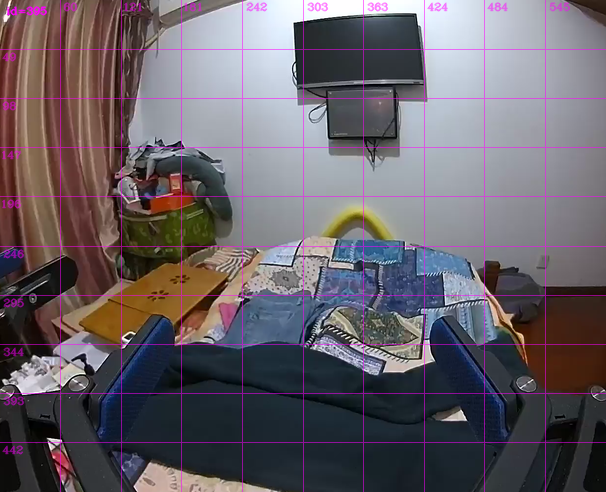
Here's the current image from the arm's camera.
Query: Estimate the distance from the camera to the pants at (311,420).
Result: 0.35 meters
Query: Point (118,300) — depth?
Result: 0.91 meters
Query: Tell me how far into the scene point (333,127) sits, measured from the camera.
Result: 1.61 meters
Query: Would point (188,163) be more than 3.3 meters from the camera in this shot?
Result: no
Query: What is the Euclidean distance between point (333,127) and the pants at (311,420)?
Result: 1.56 meters
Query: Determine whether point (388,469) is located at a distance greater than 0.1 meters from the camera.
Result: yes
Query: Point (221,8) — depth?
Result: 1.57 meters
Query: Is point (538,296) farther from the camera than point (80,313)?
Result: yes
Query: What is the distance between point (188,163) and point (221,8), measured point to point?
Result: 1.15 meters
